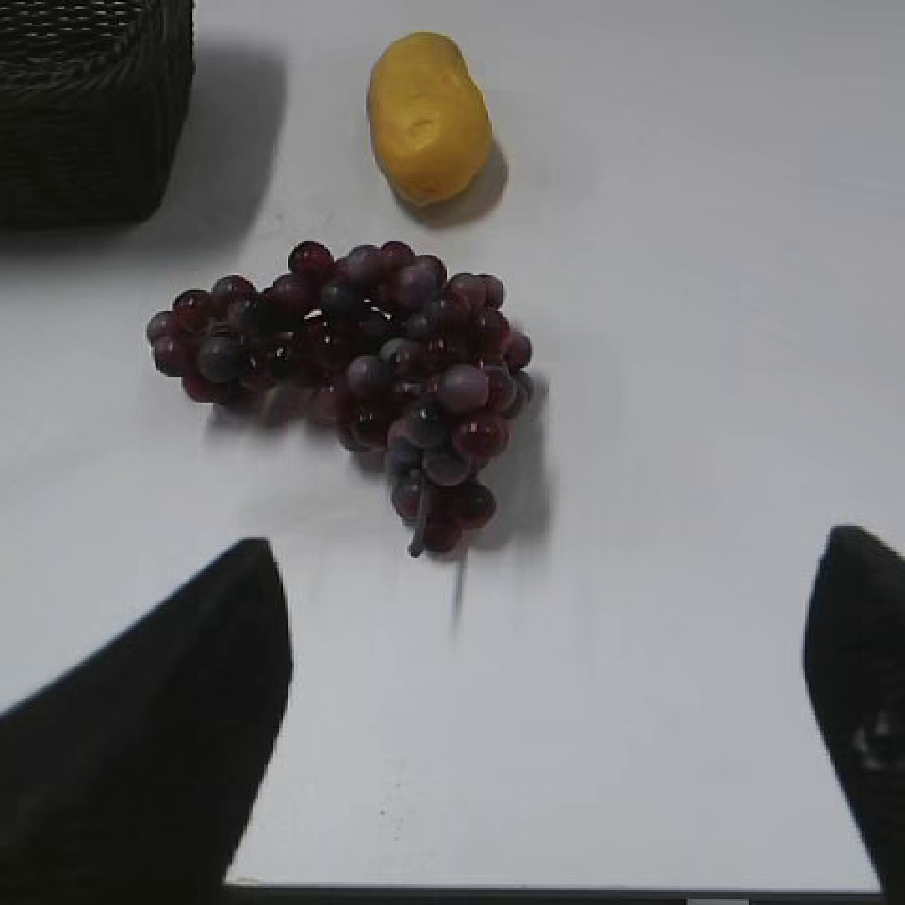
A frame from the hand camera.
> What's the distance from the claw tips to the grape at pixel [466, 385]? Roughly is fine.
0.21 m
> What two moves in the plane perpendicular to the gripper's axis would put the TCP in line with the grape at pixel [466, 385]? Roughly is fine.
0.03 m left, 0.05 m down
